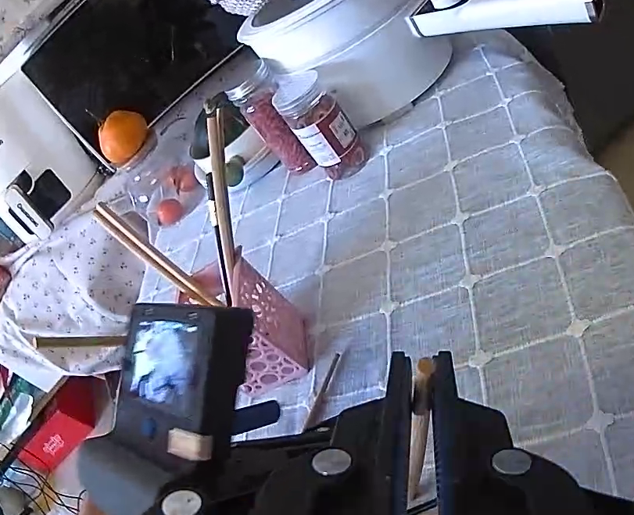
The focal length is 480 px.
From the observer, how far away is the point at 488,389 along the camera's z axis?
30.1 centimetres

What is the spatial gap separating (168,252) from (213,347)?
50.8 cm

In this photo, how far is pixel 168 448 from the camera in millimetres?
218

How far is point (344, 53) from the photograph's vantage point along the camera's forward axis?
0.493 metres

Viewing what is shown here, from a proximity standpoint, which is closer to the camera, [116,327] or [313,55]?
[313,55]

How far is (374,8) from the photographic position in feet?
1.526

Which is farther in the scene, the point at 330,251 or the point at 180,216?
the point at 180,216

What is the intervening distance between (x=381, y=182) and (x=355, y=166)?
52mm

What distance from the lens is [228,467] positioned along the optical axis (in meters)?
0.224

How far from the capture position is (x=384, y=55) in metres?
0.502

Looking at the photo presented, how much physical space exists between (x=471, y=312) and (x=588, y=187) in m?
0.144

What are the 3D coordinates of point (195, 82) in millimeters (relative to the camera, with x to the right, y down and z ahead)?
(-213, -286, 754)

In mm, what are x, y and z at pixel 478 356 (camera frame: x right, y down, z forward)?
(112, 71, 320)

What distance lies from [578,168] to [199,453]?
35.9 centimetres

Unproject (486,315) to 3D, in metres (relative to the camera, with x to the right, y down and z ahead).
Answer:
(0.124, 0.043, 0.337)

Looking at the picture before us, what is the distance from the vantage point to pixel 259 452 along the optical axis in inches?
9.74

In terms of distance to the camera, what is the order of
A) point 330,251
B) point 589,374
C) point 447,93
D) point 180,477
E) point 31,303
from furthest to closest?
1. point 31,303
2. point 447,93
3. point 330,251
4. point 589,374
5. point 180,477

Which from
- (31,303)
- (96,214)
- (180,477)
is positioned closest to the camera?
(180,477)

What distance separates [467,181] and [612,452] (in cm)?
28.2

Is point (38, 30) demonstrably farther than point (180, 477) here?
Yes

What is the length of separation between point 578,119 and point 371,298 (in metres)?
0.490

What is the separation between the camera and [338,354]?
404mm

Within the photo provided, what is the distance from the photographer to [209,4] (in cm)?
69.0
